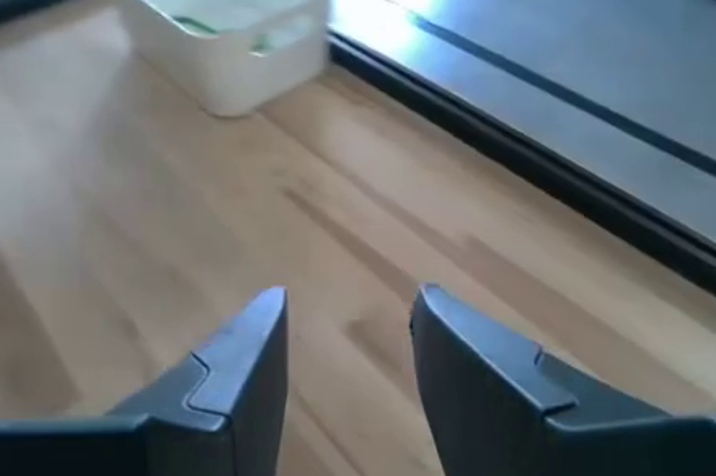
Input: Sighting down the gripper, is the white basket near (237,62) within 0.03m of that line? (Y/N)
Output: N.
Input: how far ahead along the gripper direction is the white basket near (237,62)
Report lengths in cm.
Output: 32.4
